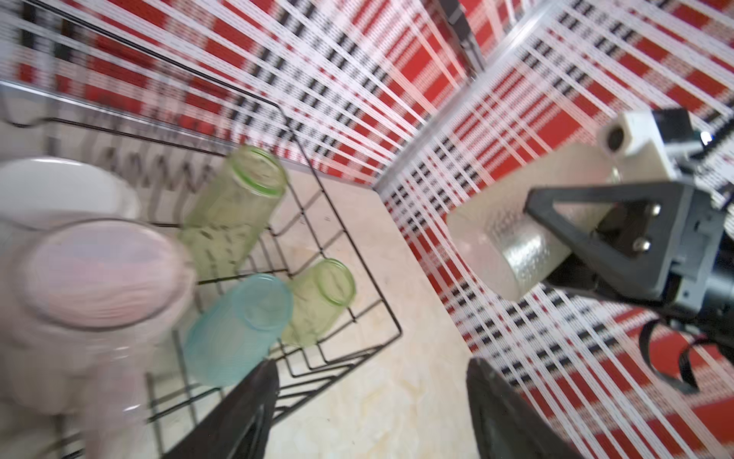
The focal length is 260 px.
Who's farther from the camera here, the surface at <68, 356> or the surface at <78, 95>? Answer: the surface at <78, 95>
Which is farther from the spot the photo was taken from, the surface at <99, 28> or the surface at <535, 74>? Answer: the surface at <535, 74>
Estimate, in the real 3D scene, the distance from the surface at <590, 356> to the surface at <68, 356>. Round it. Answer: 82 cm
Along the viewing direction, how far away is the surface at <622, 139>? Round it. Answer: 21 cm
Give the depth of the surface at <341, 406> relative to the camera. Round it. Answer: 35 cm
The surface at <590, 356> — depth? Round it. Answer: 58 cm
